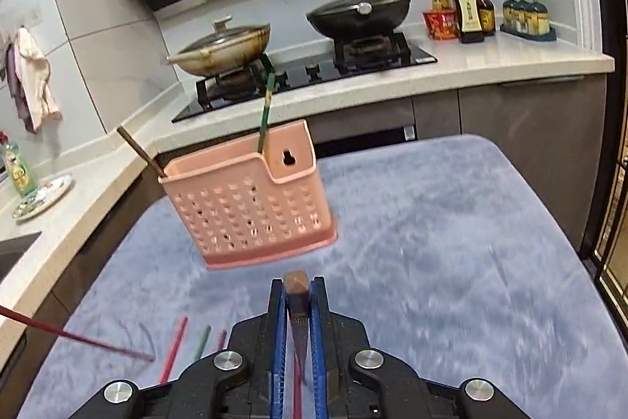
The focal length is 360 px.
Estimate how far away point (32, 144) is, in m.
0.93
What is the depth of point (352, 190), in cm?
53.7
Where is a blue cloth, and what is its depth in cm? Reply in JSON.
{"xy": [461, 277], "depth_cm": 33.7}
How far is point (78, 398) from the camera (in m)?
0.32
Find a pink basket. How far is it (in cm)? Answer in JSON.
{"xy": [247, 207], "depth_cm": 41.6}
